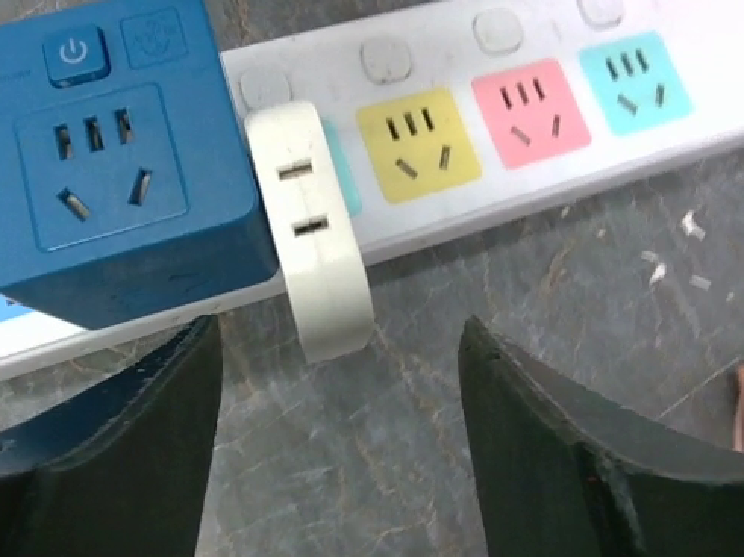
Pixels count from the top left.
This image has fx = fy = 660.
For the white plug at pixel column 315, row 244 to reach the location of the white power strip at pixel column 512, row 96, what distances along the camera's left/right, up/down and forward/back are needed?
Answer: 63 mm right, 52 mm up, 87 mm forward
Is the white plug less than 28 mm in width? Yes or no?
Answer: Yes
